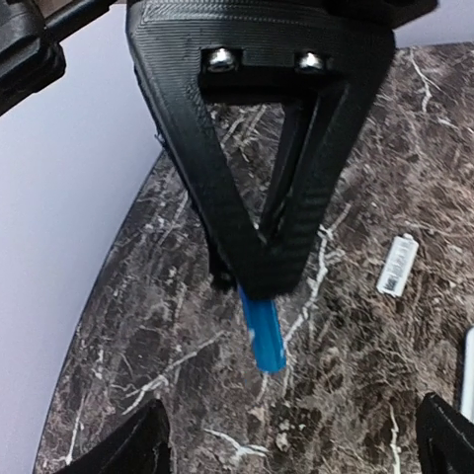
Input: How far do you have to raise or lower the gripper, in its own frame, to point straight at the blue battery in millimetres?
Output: up by 24
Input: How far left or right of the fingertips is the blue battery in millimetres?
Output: left by 10
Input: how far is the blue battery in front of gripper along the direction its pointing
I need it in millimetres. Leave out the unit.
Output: 20
